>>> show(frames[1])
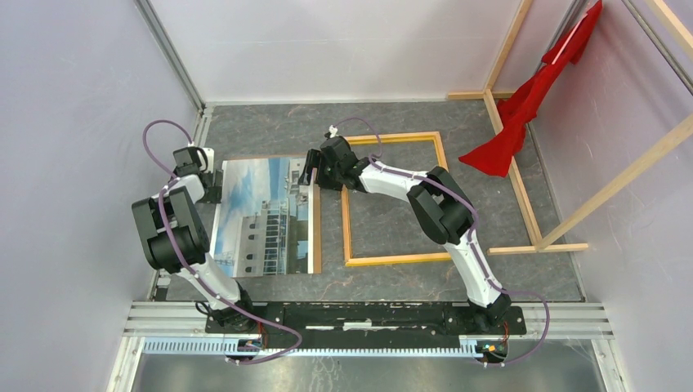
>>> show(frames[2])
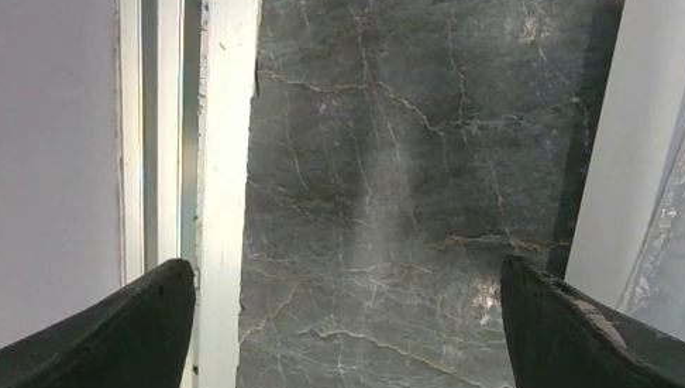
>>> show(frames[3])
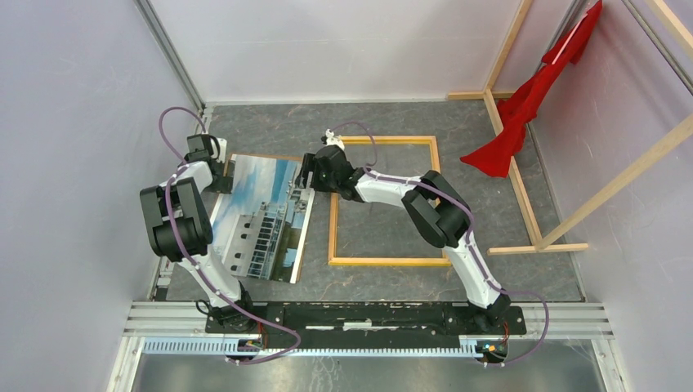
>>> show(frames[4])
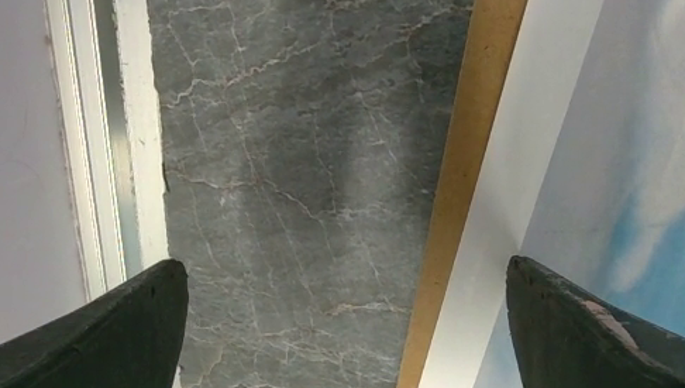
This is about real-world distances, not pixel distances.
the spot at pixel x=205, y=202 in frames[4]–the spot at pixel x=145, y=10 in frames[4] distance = 60 mm
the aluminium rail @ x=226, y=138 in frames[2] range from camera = 189 mm
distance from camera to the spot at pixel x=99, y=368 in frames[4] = 97 mm
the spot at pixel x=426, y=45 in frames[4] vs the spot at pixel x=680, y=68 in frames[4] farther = the spot at pixel x=426, y=45 in frames[4]
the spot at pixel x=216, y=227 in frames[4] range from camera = 185 mm
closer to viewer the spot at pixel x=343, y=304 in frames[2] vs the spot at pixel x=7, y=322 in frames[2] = the spot at pixel x=343, y=304 in frames[2]
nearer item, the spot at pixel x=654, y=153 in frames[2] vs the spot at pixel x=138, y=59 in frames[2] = the spot at pixel x=654, y=153 in frames[2]
